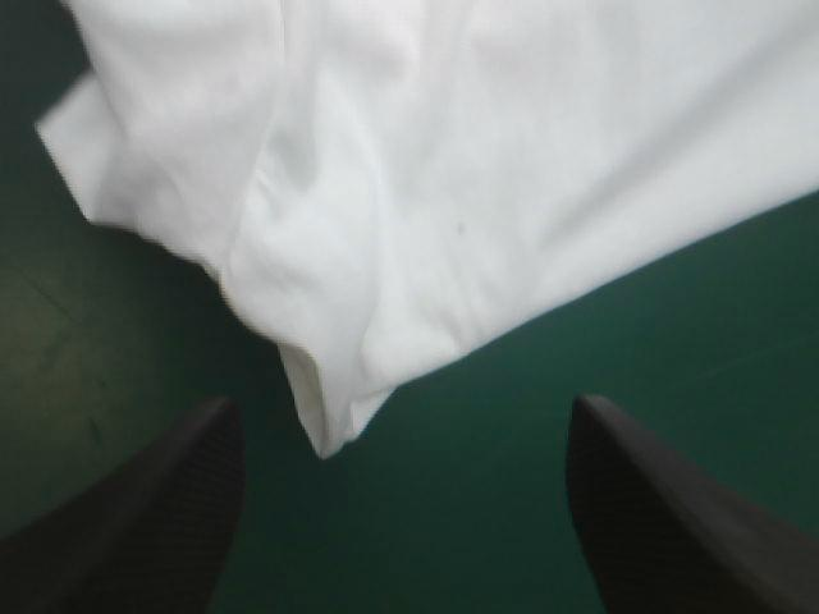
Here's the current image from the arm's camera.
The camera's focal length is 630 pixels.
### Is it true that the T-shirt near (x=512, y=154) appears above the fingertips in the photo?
Yes.

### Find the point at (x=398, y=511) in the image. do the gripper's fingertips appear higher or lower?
In the image, the gripper's fingertips appear higher than the point at (x=398, y=511).

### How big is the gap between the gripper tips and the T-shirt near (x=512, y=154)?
0.112 metres from the fingertips.

